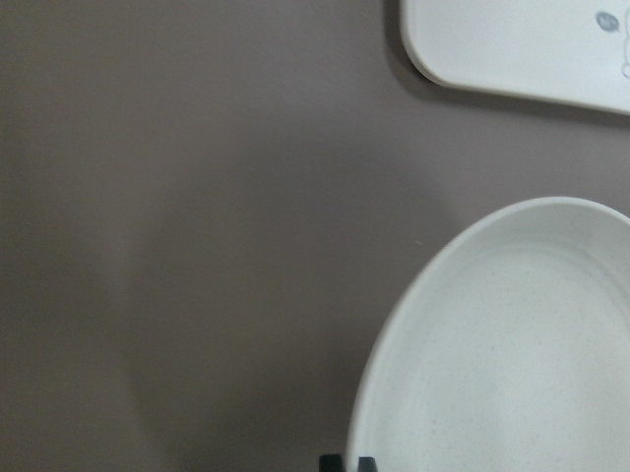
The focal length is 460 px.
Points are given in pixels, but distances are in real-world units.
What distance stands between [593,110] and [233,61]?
0.28m

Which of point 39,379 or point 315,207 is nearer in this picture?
point 39,379

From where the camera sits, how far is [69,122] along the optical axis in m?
0.20

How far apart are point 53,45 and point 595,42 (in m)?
0.37

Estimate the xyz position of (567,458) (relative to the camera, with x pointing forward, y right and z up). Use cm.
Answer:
(19.9, 11.0, -9.6)

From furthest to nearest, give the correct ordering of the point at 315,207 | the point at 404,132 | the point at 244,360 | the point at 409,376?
the point at 404,132, the point at 315,207, the point at 244,360, the point at 409,376

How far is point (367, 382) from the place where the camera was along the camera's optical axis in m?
0.17

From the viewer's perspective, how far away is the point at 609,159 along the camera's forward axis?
35.0cm

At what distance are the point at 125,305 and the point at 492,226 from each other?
160 millimetres

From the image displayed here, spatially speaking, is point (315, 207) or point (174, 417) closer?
point (174, 417)

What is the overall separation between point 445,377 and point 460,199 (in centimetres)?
14.0

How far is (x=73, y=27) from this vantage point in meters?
0.21

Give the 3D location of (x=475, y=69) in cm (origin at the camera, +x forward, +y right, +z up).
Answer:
(29.8, 10.4, 11.0)

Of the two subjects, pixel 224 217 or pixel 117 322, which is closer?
pixel 117 322

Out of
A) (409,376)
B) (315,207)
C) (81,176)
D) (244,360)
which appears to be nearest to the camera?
(409,376)

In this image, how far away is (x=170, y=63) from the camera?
0.728 ft

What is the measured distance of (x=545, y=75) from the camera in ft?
1.07

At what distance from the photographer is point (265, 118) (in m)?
0.24

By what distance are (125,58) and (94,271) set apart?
10.0cm

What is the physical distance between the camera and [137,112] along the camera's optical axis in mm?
214

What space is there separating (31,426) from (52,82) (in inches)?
5.78

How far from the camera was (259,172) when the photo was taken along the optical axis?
0.774 ft

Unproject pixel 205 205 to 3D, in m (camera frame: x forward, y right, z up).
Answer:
(0.223, -0.054, 0.016)
